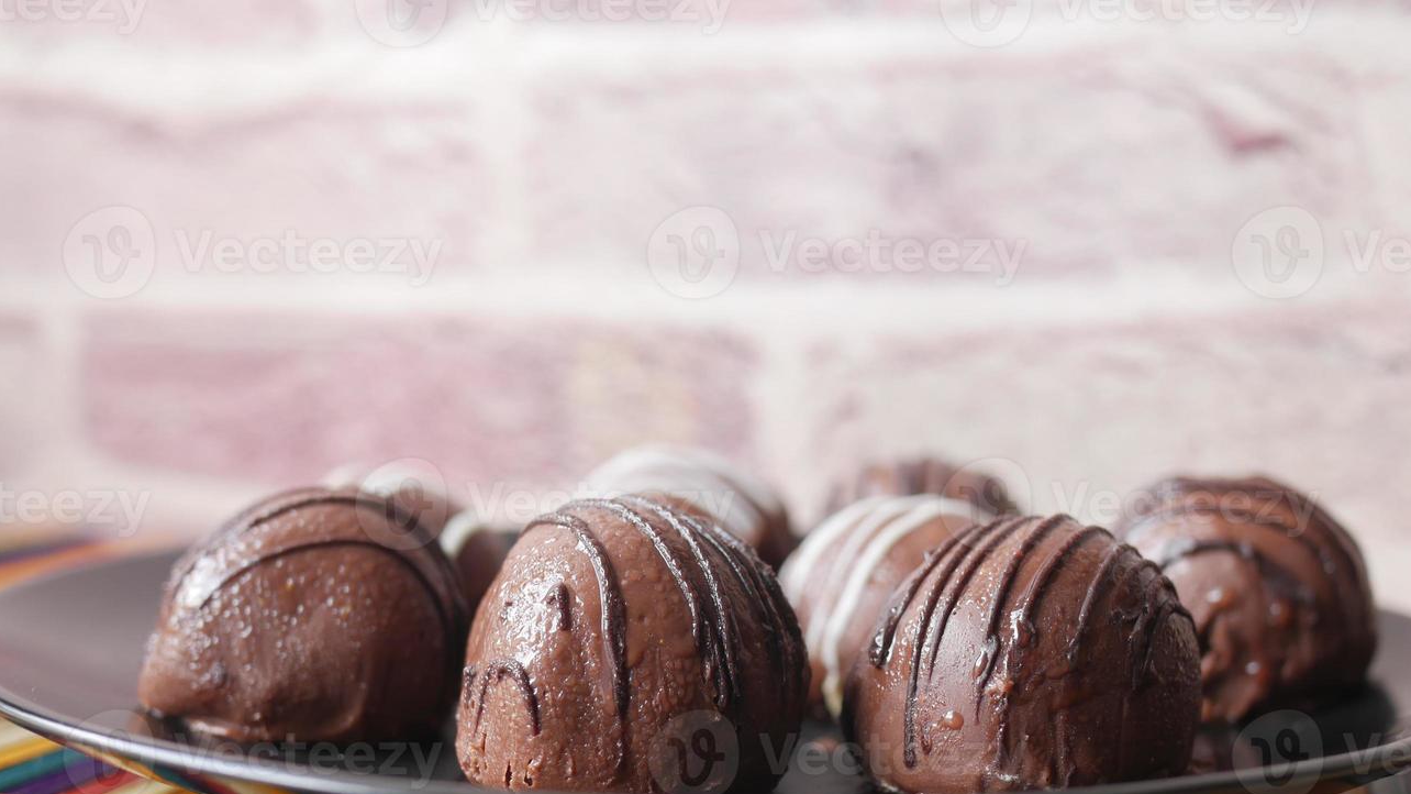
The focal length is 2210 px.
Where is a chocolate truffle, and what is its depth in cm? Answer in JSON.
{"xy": [630, 658], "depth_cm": 25.2}
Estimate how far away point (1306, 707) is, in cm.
29.6
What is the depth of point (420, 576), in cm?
28.3
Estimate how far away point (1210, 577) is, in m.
0.297
